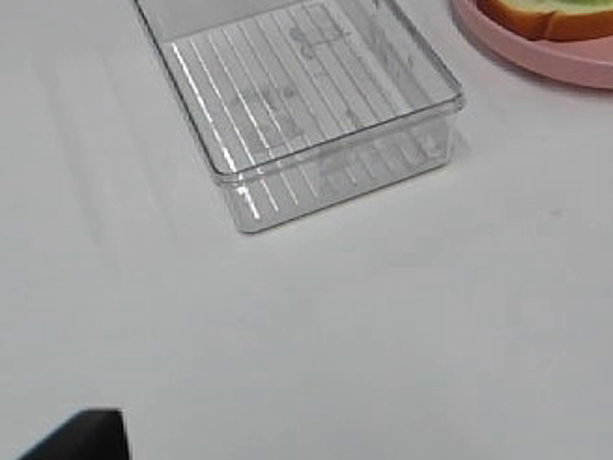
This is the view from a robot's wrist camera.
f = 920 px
farther from camera (the point at (x=552, y=346) vs the point at (x=395, y=96)) = point at (x=395, y=96)
distance camera to the point at (x=453, y=57) (cm) = 55.3
estimated 3D distance, the point at (x=471, y=204) to the point at (x=453, y=57) (cm) = 12.0
more remote of the point at (x=522, y=255) and the point at (x=406, y=100) = point at (x=406, y=100)
the point at (x=344, y=361) distance from lens (cm) = 42.0
real distance the point at (x=406, y=100) to the point at (x=395, y=96) (cm) = 0.7
